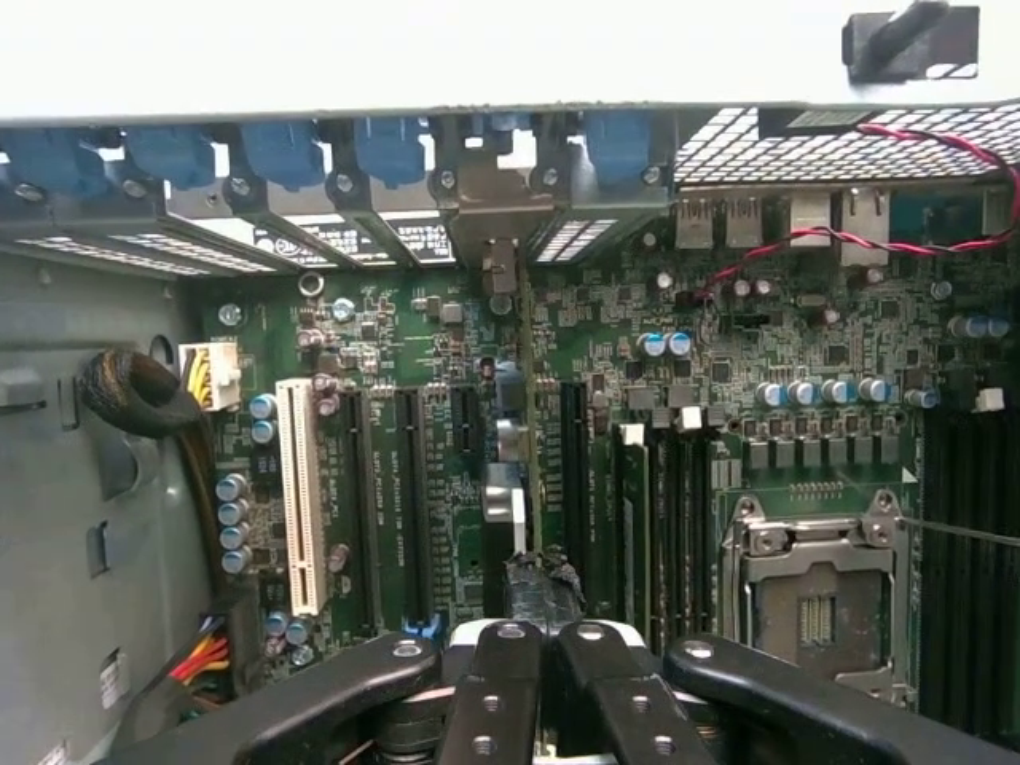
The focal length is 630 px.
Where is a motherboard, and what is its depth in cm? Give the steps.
Location: (678, 434)
Edges: (216, 425), (924, 456)
Size in pixels = √((924 − 216)² + (456 − 425)²) = 709 px
Actual size ≈ 27.5 cm
Depth = focal length × actual size ÷ size in pixels = 630 × 27.5 ÷ 709 = 24.4 cm
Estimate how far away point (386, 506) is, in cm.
23.9
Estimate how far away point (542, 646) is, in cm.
11.6
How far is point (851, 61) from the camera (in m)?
0.09
